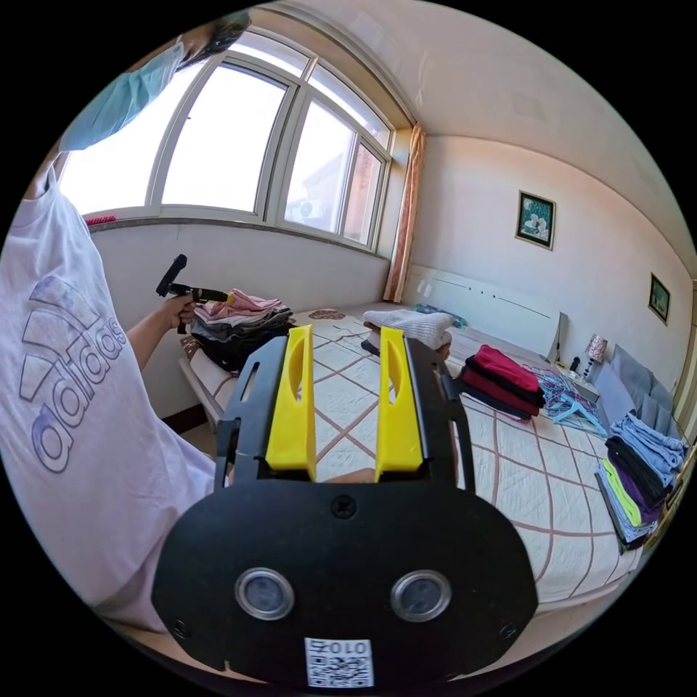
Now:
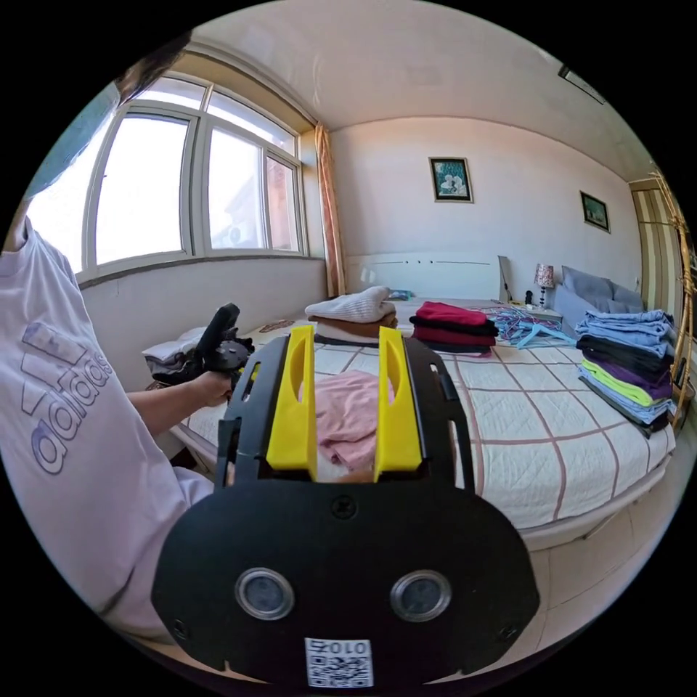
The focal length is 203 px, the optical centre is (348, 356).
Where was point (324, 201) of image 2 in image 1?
[406, 203]
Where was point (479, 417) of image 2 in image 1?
[501, 490]
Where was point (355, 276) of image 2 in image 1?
[414, 285]
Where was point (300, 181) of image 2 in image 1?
[386, 176]
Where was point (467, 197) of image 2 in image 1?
[547, 243]
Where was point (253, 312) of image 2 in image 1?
[308, 295]
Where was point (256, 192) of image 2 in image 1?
[341, 175]
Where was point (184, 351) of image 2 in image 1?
[232, 324]
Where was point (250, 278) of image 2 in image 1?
[314, 260]
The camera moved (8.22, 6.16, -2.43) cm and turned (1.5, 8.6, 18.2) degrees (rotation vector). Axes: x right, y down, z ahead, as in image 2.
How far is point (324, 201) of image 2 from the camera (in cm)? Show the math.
Match in image 1: (406, 203)
Lens distortion: too large to triangulate
Depth ≈ 206.2 cm
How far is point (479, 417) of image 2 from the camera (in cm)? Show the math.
Match in image 1: (501, 490)
Lens distortion: too large to triangulate
Depth ≈ 41.4 cm
